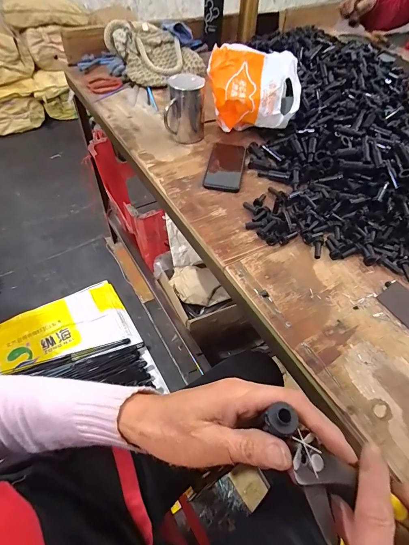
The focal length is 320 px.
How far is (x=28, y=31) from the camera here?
1.686 metres

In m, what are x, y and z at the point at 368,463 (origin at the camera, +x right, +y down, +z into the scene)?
(0.106, 0.124, 0.205)

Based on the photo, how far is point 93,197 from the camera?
1.620m

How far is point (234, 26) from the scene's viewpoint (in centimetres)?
107.1

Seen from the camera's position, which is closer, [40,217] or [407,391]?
[407,391]

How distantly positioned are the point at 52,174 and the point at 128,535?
1786mm

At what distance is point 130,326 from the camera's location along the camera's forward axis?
1.240 m

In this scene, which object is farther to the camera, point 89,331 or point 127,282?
point 127,282

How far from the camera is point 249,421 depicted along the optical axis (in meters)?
0.221

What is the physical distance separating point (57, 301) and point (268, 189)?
3.287ft

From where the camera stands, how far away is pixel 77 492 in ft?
1.283

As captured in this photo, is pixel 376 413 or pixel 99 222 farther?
pixel 99 222

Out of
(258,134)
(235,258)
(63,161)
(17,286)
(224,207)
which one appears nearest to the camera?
(235,258)

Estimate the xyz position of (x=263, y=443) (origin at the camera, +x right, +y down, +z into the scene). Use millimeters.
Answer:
(37, 107, 197)

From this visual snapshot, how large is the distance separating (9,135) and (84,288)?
130.4cm

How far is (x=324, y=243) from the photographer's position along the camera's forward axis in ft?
1.754

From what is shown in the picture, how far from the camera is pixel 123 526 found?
0.369 m

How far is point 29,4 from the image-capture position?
156.2 centimetres

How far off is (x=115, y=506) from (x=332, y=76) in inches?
39.67

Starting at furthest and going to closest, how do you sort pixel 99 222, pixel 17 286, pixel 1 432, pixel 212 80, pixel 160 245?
pixel 99 222 → pixel 17 286 → pixel 160 245 → pixel 212 80 → pixel 1 432

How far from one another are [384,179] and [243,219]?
285mm

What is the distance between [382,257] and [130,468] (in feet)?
1.598

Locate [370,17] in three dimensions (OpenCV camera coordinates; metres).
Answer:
(0.556, -0.853, 1.059)
